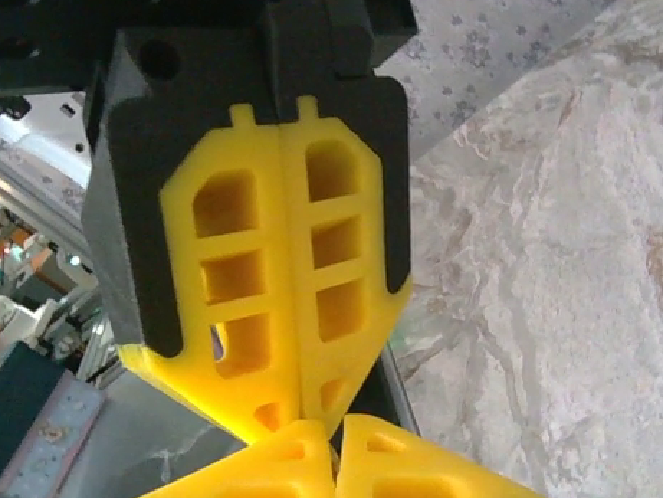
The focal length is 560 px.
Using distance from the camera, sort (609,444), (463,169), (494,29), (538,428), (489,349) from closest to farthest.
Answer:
(609,444)
(538,428)
(489,349)
(463,169)
(494,29)

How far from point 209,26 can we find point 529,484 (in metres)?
0.33

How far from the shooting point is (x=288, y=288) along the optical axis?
9.7 centimetres

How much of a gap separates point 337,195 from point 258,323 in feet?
0.09

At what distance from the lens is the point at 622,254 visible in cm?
39.7

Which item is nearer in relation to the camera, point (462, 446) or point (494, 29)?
point (462, 446)

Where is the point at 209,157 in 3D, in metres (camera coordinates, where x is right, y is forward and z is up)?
(-0.019, 0.087, 0.014)

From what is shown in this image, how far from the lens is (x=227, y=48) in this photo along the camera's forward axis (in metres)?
0.09

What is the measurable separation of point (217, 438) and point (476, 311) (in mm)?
295

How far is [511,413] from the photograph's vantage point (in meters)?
0.38

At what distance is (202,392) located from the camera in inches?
3.58

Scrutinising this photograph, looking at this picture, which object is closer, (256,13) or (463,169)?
(256,13)

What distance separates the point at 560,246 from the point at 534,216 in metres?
0.05

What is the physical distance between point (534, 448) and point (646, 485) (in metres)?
0.07

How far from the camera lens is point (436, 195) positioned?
0.61 m

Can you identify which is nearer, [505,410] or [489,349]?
[505,410]

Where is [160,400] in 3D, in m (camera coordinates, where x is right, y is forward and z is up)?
(-0.210, 0.692, -0.186)

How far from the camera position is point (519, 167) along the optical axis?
53.8cm

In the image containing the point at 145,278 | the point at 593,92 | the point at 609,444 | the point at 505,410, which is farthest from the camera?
the point at 593,92

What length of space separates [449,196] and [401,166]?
19.62 inches

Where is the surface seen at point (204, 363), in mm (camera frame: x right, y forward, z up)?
(-20, 90, -18)

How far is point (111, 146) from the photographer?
80 mm

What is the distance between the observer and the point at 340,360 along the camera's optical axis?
10.6cm
